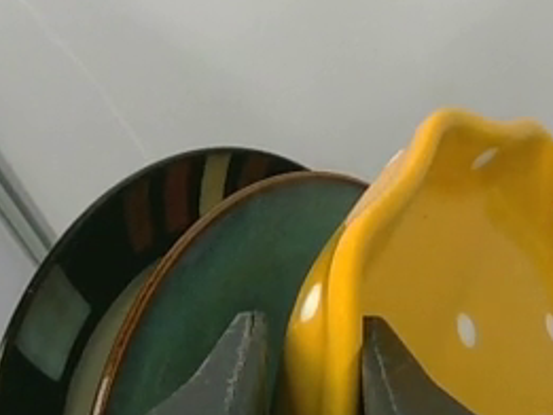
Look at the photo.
Of pixel (7, 291) and pixel (507, 407), the one with the larger depth is pixel (7, 291).
As for pixel (384, 138) and pixel (106, 371), the farther away is pixel (384, 138).
From the camera's viewpoint, the farther of pixel (79, 346) and pixel (407, 11) is pixel (407, 11).
Pixel (291, 49) appears at a camera distance of 0.562 meters.
The real-world distance between pixel (407, 11) and pixel (291, 49) is approximately 0.096 meters.
